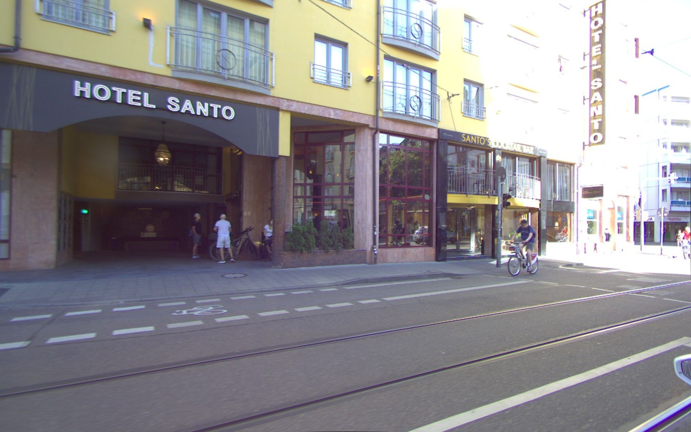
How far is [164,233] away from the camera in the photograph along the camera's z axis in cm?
2830

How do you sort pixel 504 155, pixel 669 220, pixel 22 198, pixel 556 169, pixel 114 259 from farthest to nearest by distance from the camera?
1. pixel 669 220
2. pixel 556 169
3. pixel 504 155
4. pixel 114 259
5. pixel 22 198

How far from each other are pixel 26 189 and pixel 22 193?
164mm

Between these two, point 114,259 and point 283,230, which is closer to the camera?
point 283,230

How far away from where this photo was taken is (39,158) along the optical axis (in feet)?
34.8

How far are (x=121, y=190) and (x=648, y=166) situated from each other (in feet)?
185

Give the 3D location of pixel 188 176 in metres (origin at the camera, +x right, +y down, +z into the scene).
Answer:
(-7.90, -2.00, 17.53)

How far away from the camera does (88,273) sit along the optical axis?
9350mm

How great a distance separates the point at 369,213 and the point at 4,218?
11.2 metres

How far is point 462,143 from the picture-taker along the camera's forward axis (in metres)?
15.7

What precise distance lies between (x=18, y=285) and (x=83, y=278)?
118cm

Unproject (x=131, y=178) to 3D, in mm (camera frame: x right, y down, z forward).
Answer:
(-9297, -1654, 15184)

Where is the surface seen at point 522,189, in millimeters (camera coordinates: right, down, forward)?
(8221, -1309, 16726)

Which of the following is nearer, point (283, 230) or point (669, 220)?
point (283, 230)

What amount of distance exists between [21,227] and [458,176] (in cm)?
1574

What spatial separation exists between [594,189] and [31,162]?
80.4ft

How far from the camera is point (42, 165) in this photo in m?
10.7

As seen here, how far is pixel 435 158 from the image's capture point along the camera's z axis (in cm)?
1474

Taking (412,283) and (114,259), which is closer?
(412,283)

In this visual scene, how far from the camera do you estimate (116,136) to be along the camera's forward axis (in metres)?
15.1

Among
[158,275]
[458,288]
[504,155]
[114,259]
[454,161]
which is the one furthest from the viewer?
[504,155]

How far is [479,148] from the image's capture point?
54.5 ft

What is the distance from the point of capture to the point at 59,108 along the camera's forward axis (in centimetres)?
865
